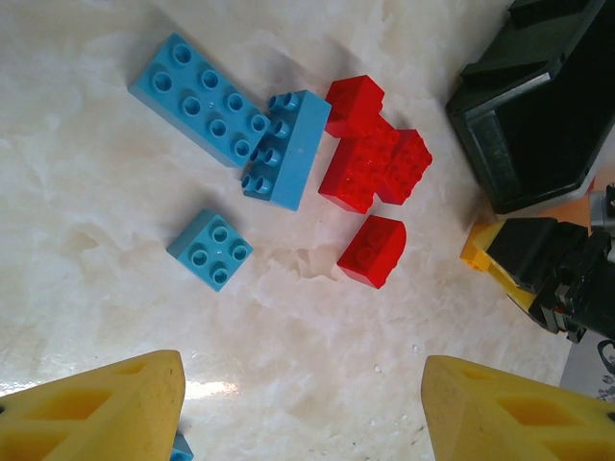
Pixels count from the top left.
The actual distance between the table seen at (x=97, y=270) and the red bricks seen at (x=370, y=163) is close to 17 centimeters.
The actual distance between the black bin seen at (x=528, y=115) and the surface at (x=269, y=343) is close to 34 centimeters.
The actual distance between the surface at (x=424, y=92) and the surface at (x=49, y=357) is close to 31 centimeters.
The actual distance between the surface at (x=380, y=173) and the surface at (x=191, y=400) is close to 19 centimeters.
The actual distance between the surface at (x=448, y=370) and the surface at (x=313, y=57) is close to 21 centimeters.
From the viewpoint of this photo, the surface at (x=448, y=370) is 8 centimeters away.
